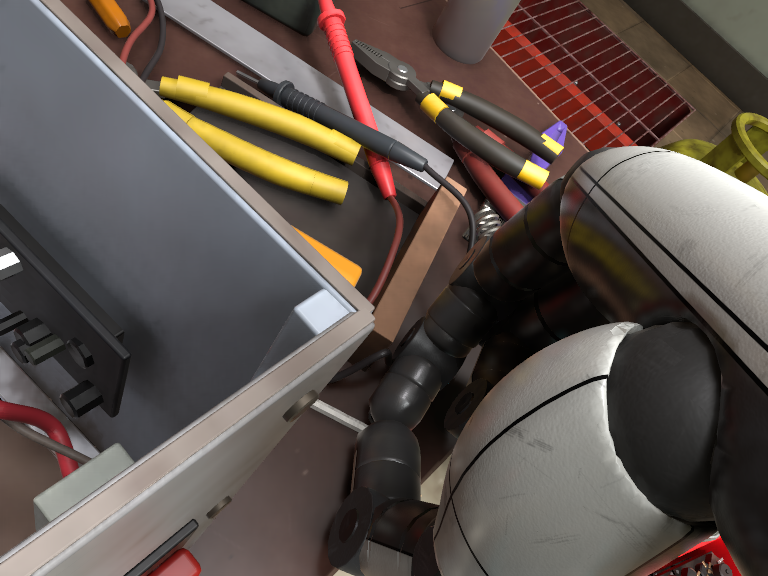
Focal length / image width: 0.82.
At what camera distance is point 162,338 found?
0.117 m

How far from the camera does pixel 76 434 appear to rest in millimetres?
181

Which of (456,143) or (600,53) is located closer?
(456,143)

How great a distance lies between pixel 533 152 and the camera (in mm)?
335

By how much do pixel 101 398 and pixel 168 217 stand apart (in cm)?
5.8

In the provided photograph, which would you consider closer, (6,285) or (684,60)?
(6,285)

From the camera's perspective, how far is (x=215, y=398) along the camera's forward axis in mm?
117

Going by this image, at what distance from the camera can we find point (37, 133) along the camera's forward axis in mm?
103

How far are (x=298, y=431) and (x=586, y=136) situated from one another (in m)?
0.968

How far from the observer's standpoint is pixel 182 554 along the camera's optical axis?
0.362ft

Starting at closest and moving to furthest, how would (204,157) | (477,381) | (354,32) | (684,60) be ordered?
(204,157) → (477,381) → (354,32) → (684,60)

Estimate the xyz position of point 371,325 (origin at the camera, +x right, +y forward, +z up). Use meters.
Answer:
(-0.002, 0.079, -0.005)

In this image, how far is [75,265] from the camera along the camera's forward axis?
0.123 metres

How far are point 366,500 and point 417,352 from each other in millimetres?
60

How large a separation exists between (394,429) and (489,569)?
90 millimetres

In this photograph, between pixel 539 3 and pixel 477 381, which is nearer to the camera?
pixel 477 381

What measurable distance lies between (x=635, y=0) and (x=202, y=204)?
6.872 ft

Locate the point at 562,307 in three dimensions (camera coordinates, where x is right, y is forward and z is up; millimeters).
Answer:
(57, 202, -6)

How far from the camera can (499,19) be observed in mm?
360

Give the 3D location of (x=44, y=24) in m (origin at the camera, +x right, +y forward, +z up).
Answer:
(-0.046, 0.086, 0.036)

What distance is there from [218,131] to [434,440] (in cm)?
14.9

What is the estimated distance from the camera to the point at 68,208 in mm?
111

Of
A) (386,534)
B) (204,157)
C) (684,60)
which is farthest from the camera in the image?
(684,60)
